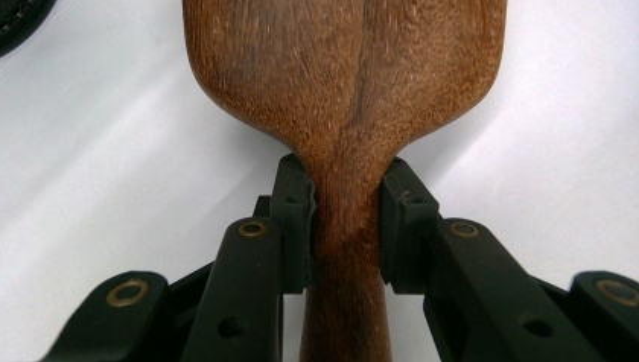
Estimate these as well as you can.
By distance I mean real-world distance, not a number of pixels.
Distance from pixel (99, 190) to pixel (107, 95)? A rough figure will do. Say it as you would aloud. Thirty-three millimetres
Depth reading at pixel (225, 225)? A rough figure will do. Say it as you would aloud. One hundred ten millimetres
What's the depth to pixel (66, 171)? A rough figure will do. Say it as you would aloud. One hundred ten millimetres
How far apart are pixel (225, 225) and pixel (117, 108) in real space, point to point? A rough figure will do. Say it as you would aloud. Fifty-five millimetres
